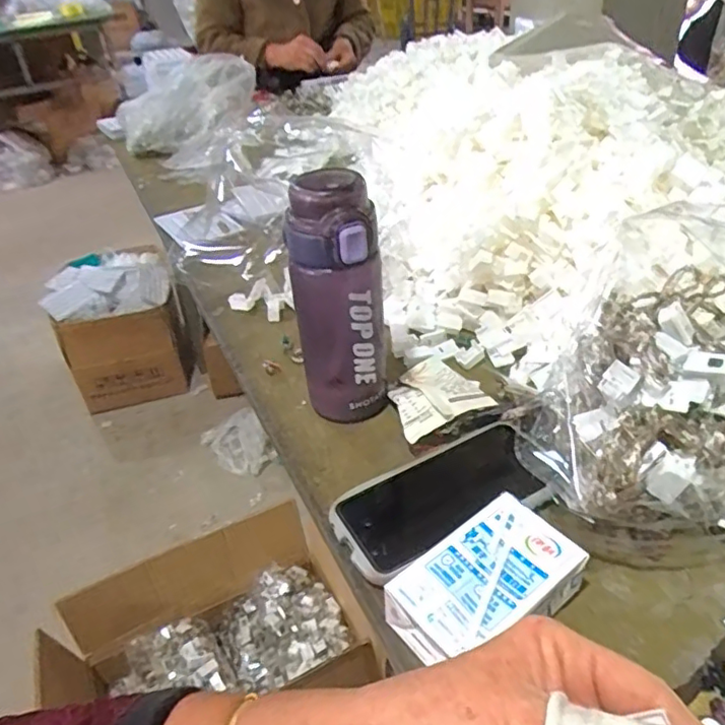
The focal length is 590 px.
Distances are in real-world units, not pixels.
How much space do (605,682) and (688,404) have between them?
20.9 centimetres

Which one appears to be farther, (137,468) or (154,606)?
(137,468)

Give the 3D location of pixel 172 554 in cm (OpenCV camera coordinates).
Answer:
(-28.5, 28.8, 88.2)

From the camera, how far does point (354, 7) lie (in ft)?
5.584

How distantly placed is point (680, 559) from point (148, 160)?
45.38 inches

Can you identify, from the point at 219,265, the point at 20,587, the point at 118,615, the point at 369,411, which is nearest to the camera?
the point at 369,411

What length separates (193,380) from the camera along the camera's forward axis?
1732mm

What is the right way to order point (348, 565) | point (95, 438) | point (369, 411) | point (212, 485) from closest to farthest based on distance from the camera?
point (348, 565)
point (369, 411)
point (212, 485)
point (95, 438)

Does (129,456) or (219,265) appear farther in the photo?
(129,456)

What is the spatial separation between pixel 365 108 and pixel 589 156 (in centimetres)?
61.5

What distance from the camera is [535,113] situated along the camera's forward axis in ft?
2.072

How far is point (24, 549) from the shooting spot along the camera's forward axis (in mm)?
1276

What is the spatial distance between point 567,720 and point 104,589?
2.726 feet

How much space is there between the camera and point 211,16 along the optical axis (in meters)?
1.570

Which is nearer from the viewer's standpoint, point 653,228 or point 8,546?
point 653,228

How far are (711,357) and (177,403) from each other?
146.9 cm

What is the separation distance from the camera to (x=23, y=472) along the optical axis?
1472 mm

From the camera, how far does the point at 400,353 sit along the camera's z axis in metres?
0.586

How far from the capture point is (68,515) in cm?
134.1

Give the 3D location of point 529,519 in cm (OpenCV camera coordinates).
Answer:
(10.5, 9.9, 37.2)

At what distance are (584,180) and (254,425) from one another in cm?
104.2

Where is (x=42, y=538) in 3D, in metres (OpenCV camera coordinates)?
(-0.707, 0.389, 1.300)

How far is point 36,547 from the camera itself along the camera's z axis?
128.0 centimetres
